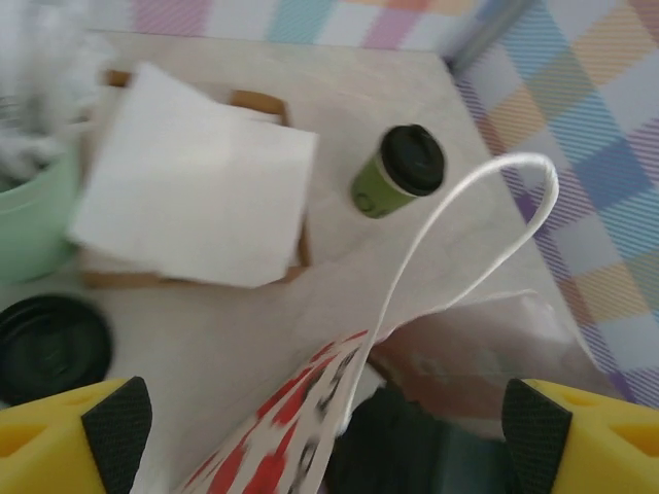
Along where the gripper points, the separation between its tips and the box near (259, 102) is 429 mm.
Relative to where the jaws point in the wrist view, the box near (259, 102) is 19 mm up.
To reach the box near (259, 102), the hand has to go left.
